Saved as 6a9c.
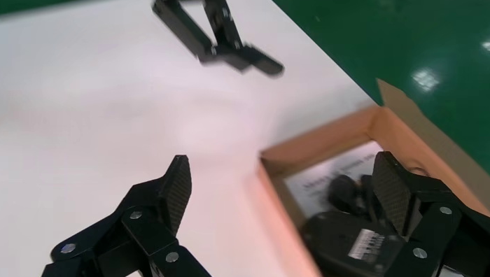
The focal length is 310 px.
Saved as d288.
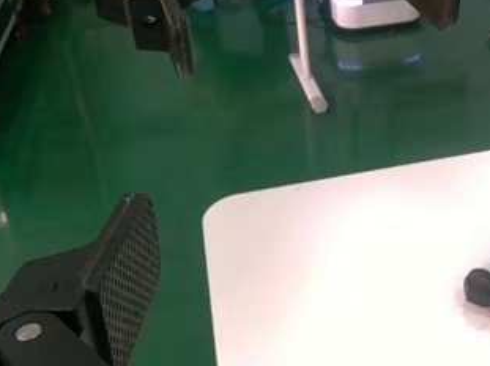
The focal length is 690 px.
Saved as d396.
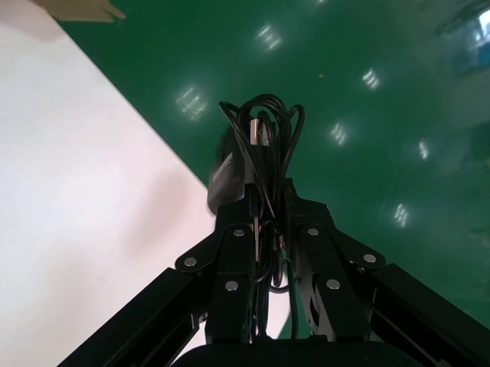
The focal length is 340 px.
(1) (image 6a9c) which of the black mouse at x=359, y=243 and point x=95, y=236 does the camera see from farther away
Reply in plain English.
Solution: The black mouse at x=359, y=243.
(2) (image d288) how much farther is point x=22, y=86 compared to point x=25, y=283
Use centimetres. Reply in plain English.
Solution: It's 309.9 cm farther away.
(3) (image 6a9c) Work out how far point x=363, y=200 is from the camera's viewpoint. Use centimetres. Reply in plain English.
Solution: Maybe 33.4 cm.
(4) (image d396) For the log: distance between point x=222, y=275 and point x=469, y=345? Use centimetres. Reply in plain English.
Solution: approx 5.8 cm
